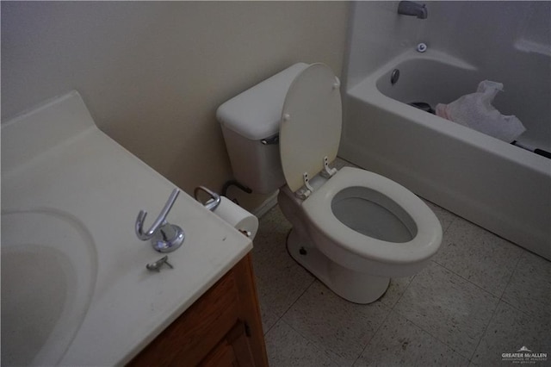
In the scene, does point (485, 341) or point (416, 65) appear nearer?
point (485, 341)

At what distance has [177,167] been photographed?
1.06m

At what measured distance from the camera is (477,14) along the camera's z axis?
1697mm

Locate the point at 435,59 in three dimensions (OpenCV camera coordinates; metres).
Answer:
(0.93, -0.72, 1.84)

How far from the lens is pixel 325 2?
1220mm

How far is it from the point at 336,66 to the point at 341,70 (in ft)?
0.19

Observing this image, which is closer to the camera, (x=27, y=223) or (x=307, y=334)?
(x=27, y=223)

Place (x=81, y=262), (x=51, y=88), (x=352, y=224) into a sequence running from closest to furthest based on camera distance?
(x=81, y=262) → (x=51, y=88) → (x=352, y=224)

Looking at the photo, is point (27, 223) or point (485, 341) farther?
point (485, 341)

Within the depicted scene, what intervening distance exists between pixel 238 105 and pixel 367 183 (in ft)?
1.80

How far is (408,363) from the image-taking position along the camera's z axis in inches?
43.8

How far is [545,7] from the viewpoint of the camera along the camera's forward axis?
152 centimetres

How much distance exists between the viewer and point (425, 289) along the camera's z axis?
4.27 feet

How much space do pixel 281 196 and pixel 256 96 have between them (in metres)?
0.39

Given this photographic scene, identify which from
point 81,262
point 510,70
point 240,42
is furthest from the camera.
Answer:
point 510,70

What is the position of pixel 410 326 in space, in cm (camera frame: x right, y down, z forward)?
(51, 54, 120)

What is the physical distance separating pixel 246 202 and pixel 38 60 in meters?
0.95

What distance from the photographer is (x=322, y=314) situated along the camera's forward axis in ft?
4.09

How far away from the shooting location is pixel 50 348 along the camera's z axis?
1.37 feet

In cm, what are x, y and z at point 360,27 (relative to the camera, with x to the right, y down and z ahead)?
(38, -70, 142)

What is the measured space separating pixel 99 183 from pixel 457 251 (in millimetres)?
1449

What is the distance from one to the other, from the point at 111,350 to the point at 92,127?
547mm

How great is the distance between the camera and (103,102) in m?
0.78
